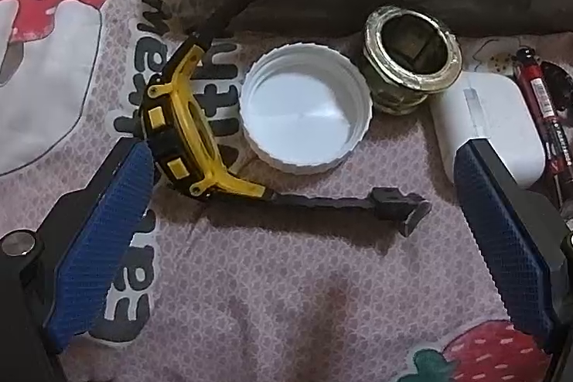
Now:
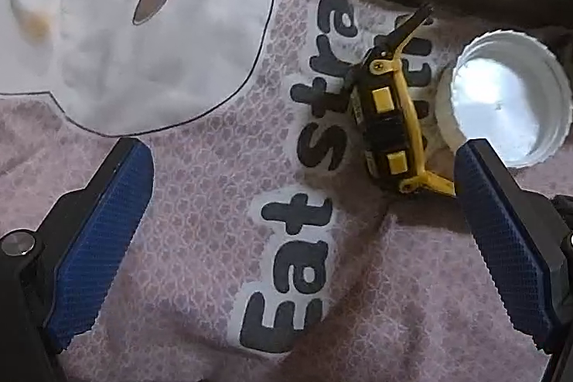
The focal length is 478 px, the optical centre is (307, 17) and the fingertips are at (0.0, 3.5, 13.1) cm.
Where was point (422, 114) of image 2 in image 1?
[229, 129]
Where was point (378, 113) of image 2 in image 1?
[153, 129]
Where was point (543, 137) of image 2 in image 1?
[351, 135]
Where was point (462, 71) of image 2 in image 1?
[262, 87]
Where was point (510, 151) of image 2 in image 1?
[320, 152]
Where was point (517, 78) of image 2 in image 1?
[324, 85]
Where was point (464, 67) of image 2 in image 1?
[264, 83]
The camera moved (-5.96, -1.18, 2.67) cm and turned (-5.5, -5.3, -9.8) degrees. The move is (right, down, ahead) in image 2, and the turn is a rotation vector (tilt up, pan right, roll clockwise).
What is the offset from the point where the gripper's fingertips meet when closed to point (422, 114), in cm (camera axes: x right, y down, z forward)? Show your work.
Same point in image 1: (229, 129)
Lens distortion: small
Corrected for the turn = (229, 129) rotated by (5.5, 5.3, 9.8) degrees = (261, 70)
Parallax in x = 261 - 422 = -161 px
Pixels from centre = 261 - 307 = -46 px
Depth = (focal length * move right - pixels from centre * move ahead) / parallax = (478 * (-5.96) - (-46) * 2.67) / (-161) = (-2848.88 - (-122.82)) / (-161) = -2726.06 / (-161) = 16.9 cm
Right of the camera ~ 4.2 cm
Down from the camera ~ 3.6 cm
Offset = (right, down, depth) - fingertips = (4.2, 3.6, 16.9) - (0.0, 3.5, 13.1) = (4.2, 0.1, 3.8) cm
Between the fingers? no
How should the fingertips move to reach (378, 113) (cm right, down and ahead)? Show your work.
Same point in image 1: (153, 129)
Lens distortion: small
Corrected for the turn = (153, 129) rotated by (5.5, 5.3, 9.8) degrees = (190, 57)
Parallax in x = 190 - 378 = -188 px
Pixels from centre = 190 - 307 = -117 px
Depth = (focal length * move right - pixels from centre * move ahead) / parallax = (478 * (-5.96) - (-117) * 2.67) / (-188) = (-2848.88 - (-312.39)) / (-188) = -2536.49 / (-188) = 13.5 cm
Right of the camera = (x - centre x) * depth / focal length = (378 - 307) * 13.5 / 478 = 2.0 cm
Down from the camera = (y - centre y) * depth / focal length = (113 - 17) * 13.5 / 478 = 2.7 cm
Offset = (right, down, depth) - fingertips = (2.0, 2.7, 13.5) - (0.0, 3.5, 13.1) = (2.0, -0.8, 0.4) cm
Between the fingers? maybe
